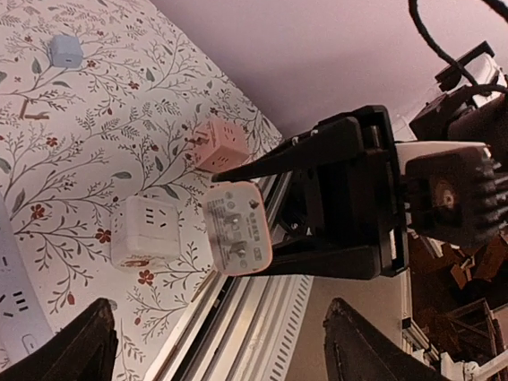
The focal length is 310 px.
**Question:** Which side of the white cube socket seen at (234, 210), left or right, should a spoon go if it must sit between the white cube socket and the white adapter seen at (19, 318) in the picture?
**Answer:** left

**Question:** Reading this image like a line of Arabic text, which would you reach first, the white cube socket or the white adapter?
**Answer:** the white cube socket

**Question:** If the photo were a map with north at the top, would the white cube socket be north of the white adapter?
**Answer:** yes

